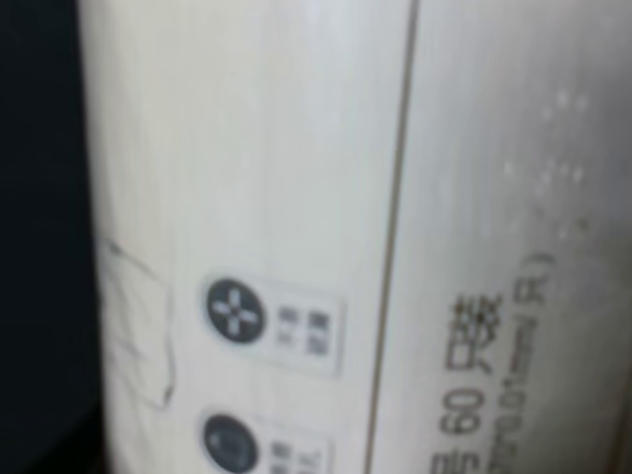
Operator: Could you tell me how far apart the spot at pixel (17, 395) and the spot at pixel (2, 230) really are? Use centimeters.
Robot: The distance is about 3.9 cm.
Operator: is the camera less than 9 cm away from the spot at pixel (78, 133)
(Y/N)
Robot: N
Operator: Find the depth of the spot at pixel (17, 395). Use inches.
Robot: I'd say 7.6 in.
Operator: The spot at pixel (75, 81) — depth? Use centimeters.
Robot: Roughly 17.4 cm.
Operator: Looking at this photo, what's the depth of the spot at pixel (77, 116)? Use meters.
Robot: Roughly 0.176 m.
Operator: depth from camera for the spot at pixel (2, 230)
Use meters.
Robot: Roughly 0.183 m from the viewpoint.
